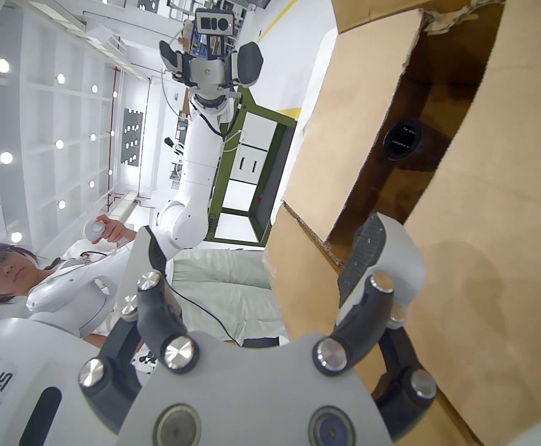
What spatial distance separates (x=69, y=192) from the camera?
518.5 centimetres

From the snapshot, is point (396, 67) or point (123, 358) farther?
point (396, 67)

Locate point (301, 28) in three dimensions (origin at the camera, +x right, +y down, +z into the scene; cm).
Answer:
(40.6, -186.7, 191.4)

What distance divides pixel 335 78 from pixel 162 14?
677.1 cm

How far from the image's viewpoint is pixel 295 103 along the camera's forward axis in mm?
1855

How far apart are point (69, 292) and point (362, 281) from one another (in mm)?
496

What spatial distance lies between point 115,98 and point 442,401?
8166 millimetres

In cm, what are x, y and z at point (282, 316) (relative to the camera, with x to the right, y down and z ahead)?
(2.8, 14.2, 27.4)

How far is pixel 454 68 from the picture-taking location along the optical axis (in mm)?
187

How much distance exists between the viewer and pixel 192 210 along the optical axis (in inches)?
19.02

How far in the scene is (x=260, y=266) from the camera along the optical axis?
2.791ft

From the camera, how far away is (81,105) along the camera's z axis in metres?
4.984

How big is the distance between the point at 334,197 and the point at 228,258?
0.674 metres

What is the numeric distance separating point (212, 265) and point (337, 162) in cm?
67.9

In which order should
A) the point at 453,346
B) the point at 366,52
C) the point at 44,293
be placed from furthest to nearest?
the point at 44,293
the point at 366,52
the point at 453,346

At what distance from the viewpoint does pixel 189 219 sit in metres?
0.484

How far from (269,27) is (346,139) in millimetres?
3650

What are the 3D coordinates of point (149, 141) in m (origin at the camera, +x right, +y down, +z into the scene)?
(-3.422, -2.227, 6.085)

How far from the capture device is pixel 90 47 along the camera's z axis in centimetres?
469.1

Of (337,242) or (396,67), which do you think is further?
(337,242)

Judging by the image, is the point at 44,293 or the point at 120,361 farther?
the point at 44,293

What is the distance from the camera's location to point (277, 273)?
1.015 ft

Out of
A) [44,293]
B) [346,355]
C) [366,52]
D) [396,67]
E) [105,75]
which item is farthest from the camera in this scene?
[105,75]
